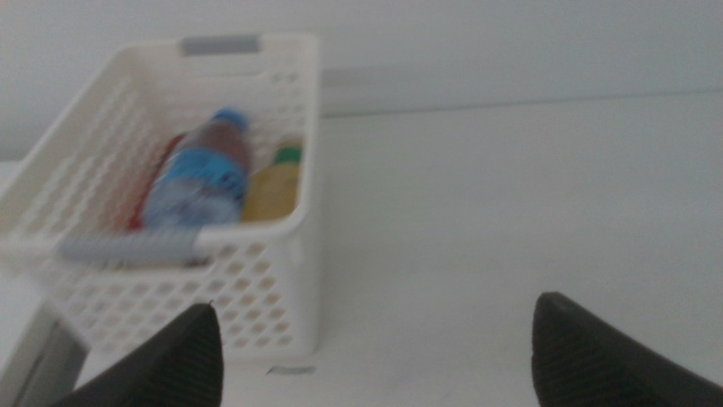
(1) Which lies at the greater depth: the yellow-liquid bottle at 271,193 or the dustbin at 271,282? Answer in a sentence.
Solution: Between the yellow-liquid bottle at 271,193 and the dustbin at 271,282, the object deeper in the scene is the yellow-liquid bottle.
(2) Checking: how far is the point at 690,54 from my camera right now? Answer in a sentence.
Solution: The camera sees the point at 690,54 at a depth of 60.8 centimeters.
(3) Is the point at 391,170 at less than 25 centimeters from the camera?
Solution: No.
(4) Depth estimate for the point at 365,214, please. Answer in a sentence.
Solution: The point at 365,214 lies at roughly 51.1 centimeters from the camera.
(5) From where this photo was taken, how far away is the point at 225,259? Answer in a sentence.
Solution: From where the picture was taken, the point at 225,259 is about 28.2 centimeters away.
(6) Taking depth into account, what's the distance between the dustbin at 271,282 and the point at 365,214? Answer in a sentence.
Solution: The 3D distance between the dustbin at 271,282 and the point at 365,214 comes to 21.6 centimeters.
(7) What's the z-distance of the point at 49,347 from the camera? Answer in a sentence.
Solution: Relative to the camera, the point at 49,347 sits at a depth of 40.7 centimeters.
